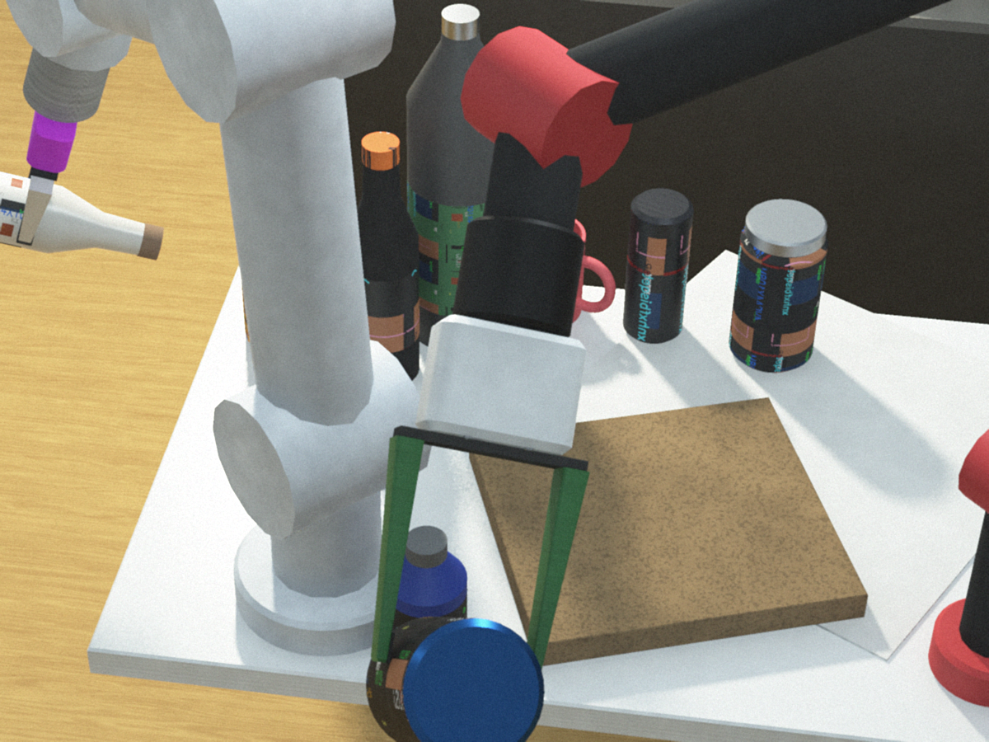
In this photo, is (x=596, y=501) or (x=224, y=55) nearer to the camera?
(x=224, y=55)

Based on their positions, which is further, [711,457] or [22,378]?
[22,378]

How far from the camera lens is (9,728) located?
2.321m

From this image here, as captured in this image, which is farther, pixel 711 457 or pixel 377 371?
pixel 711 457

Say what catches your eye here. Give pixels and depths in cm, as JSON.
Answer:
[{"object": "bottle", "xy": [389, 253], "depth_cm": 170.9}]

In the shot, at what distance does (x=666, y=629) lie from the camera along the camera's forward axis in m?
1.552

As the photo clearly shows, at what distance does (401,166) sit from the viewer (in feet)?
7.189

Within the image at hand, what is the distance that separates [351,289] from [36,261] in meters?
1.678

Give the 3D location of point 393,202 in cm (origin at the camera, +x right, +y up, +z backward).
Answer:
(-8.1, 13.6, -169.6)

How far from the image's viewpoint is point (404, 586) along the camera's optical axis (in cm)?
148.6

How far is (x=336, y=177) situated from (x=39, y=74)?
0.422m

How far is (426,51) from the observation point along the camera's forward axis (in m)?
2.100

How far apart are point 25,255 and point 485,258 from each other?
200.0 centimetres

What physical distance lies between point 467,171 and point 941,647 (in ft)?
1.762

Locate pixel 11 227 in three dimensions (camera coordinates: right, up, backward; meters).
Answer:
(-0.413, 0.123, -1.798)

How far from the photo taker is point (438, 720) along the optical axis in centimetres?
105.8

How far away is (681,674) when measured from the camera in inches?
60.92

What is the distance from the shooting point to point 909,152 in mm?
2096
